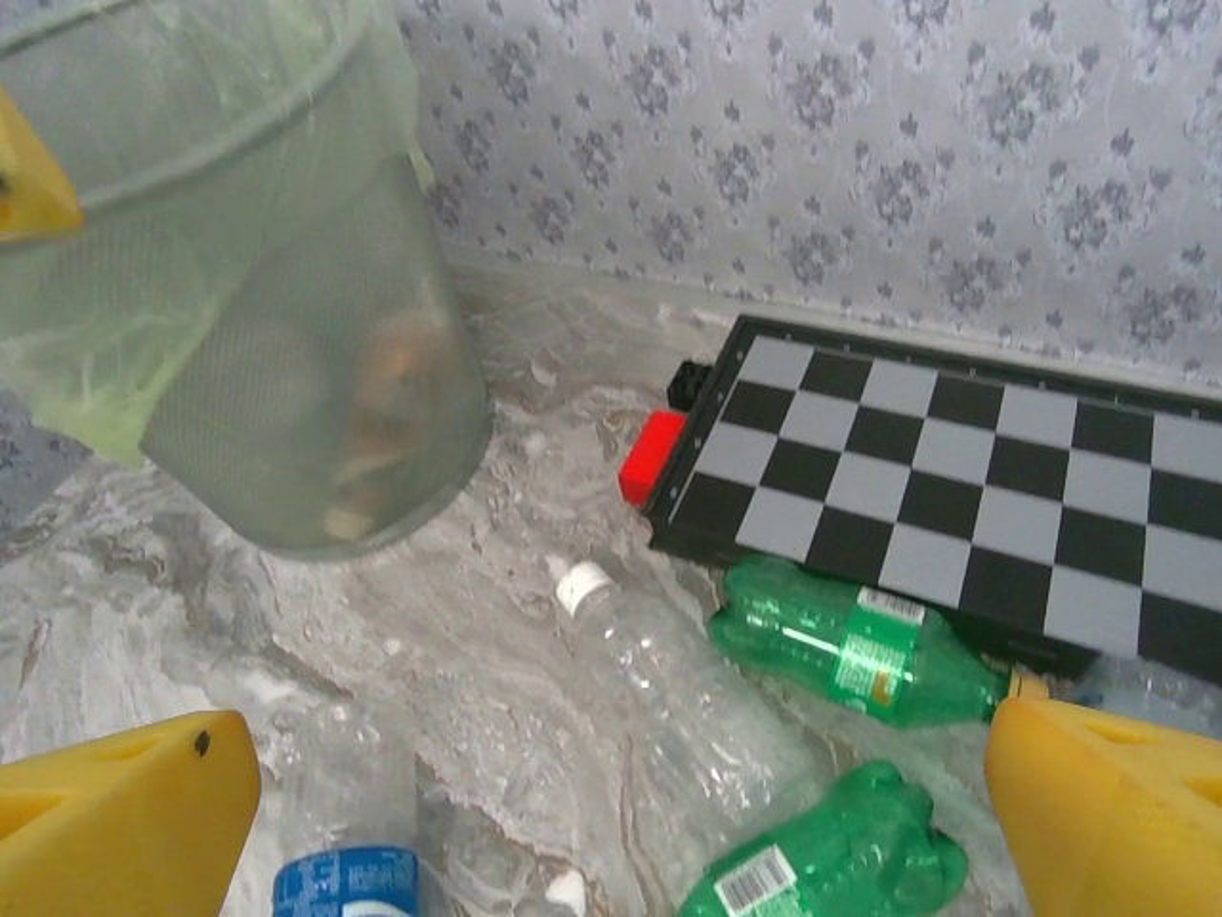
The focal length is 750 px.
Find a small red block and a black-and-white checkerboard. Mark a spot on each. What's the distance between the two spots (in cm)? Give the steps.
Small red block: at (646, 459), depth ≈ 47.9 cm
Black-and-white checkerboard: at (1041, 505), depth ≈ 40.3 cm
Difference across the image ≈ 21.4 cm
Depth difference = 47.9 − 40.3 = 7.6 cm
Total distance = √(difference across the image² + depth difference²) = √(21.4² + 7.6²) = 22.7 cm
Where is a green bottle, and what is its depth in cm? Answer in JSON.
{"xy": [863, 854], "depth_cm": 30.2}
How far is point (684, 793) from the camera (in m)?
0.38
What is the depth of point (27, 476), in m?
0.63
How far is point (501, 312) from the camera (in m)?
0.64
